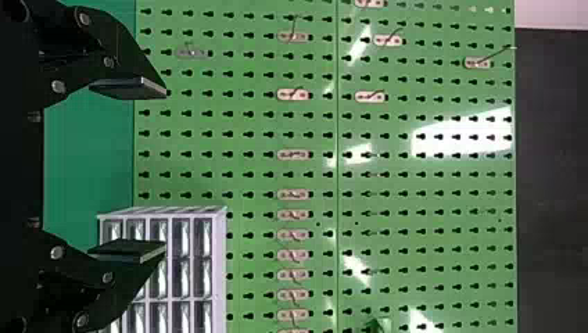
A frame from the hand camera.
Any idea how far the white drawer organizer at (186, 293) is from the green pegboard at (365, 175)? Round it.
0.50 meters.
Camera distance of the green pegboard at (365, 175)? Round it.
0.79 meters.
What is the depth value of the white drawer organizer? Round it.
0.58 meters.
